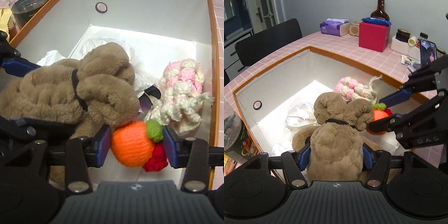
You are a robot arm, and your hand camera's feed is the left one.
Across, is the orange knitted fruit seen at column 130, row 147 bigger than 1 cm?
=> yes
